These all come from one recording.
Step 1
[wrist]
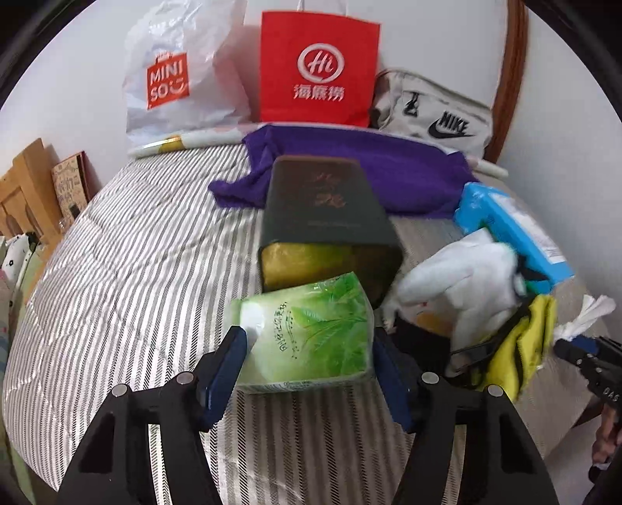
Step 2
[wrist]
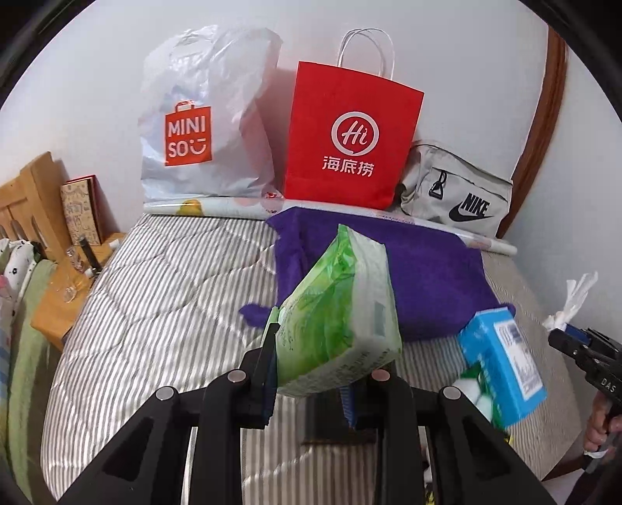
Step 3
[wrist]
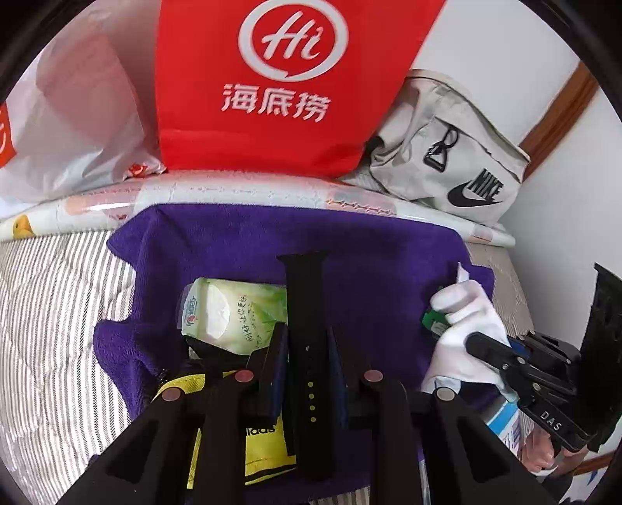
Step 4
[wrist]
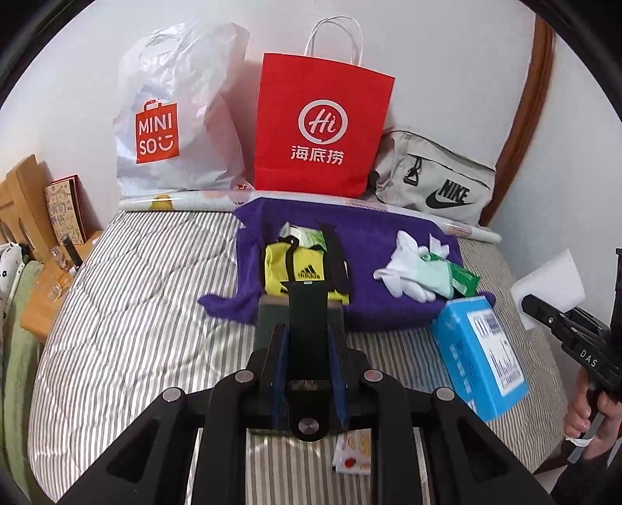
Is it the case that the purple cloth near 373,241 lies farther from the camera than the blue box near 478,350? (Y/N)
Y.
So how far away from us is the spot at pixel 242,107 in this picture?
About 352 millimeters.
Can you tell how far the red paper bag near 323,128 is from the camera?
About 362 millimeters.
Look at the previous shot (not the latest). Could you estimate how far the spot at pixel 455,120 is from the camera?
About 205 millimeters.
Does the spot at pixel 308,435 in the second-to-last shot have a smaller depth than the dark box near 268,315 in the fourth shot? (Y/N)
Y.
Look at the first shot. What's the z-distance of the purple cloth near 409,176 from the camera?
About 319 millimeters.
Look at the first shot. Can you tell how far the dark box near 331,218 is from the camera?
About 127 millimeters.
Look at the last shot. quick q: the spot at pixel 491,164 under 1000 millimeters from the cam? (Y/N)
Y.
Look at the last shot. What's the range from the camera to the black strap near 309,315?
About 124 millimeters.
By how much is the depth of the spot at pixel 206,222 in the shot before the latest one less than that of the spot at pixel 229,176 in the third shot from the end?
186 millimeters.
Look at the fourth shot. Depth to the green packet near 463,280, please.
About 309 millimeters.
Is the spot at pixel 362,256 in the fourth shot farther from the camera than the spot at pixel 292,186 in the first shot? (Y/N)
Y.
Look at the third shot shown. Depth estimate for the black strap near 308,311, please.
About 129 millimeters.
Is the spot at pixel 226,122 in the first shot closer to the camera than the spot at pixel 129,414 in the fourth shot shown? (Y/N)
N.
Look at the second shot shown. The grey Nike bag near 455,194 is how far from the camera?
About 420 millimeters.
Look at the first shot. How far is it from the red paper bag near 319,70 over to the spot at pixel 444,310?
About 450 millimeters.
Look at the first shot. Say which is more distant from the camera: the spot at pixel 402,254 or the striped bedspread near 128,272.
The striped bedspread near 128,272.
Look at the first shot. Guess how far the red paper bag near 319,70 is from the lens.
About 331 millimeters.
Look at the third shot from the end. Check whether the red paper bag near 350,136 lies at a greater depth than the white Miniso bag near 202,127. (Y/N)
Y.
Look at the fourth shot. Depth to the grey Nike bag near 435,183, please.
About 422 millimeters.
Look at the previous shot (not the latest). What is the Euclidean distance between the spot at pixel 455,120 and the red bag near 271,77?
About 218 millimeters.
